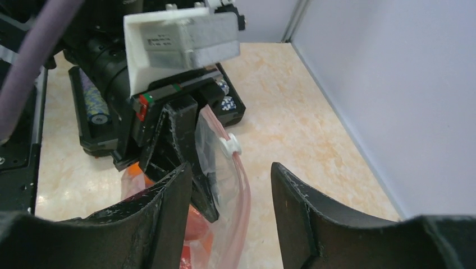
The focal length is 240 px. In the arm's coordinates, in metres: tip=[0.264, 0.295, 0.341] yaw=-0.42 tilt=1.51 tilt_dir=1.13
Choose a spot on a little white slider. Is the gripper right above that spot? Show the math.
Little white slider: at (230, 145)
Spot straight below the gripper: (209, 211)
Error right in the picture ≈ 0.001 m
Error up in the picture ≈ 0.020 m
Picture right, in the arm's axes = (cos(yaw), sin(yaw)) = (cos(-0.42), sin(-0.42)) = (0.913, -0.408)
Picture up, in the arm's axes = (-sin(yaw), cos(yaw)) = (0.408, 0.913)
Move = error right × picture right + error up × picture up = 0.001 × (0.913, -0.408) + 0.020 × (0.408, 0.913) = (0.009, 0.018) m
New position = tip + move = (0.264, 0.295) + (0.009, 0.018) = (0.273, 0.313) m
Distance to move = √(0.009² + 0.018²) = 0.02012 m
Lined up (within 0.02 m)? 0.02012 ≥ 0.02, so no
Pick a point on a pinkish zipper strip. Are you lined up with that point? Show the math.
Pinkish zipper strip: at (245, 198)
Spot straight below the gripper: (209, 211)
Error right in the picture ≈ 0.017 m
Error up in the picture ≈ -0.008 m (measured in the arm's xy plane; from this camera angle, the point appears above the landing spot)
Picture right, in the arm's axes = (cos(yaw), sin(yaw)) = (cos(-0.42), sin(-0.42)) = (0.913, -0.408)
Picture up, in the arm's axes = (-sin(yaw), cos(yaw)) = (0.408, 0.913)
Move = error right × picture right + error up × picture up = 0.017 × (0.913, -0.408) + (-0.008) × (0.408, 0.913) = (0.012, -0.014) m
New position = tip + move = (0.264, 0.295) + (0.012, -0.014) = (0.276, 0.281) m
Distance to move = √(0.012² + (-0.014)²) = 0.018 m
Lined up (within 0.02 m)? 0.018 < 0.02, so yes
